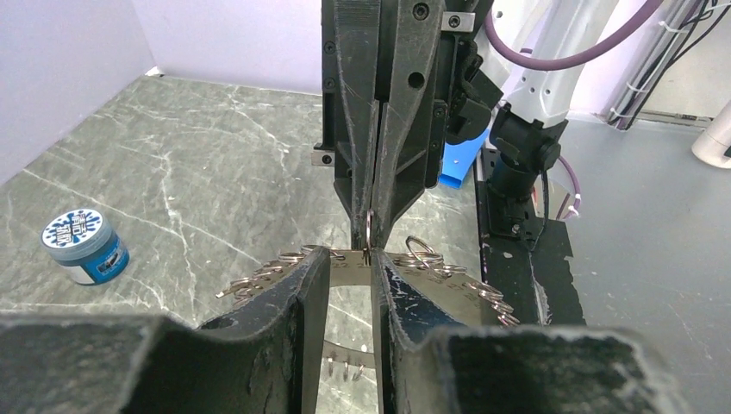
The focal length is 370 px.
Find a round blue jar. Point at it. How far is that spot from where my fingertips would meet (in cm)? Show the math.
Where the fingertips would meet: pixel (349, 253), depth ≈ 14.9 cm
Round blue jar: pixel (82, 243), depth ≈ 39.9 cm
Forward = object depth − fingertip depth = 39.9 − 14.9 = 25.0 cm
Right of the fingertips ≈ -30.0 cm
Down from the fingertips ≈ 2.0 cm
Distance = √(forward² + right² + down²) = √(25.0² + (-30.0)² + 2.0²) = 39.1 cm
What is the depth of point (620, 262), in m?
0.498
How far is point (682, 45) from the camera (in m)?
0.622
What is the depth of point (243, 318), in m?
0.078
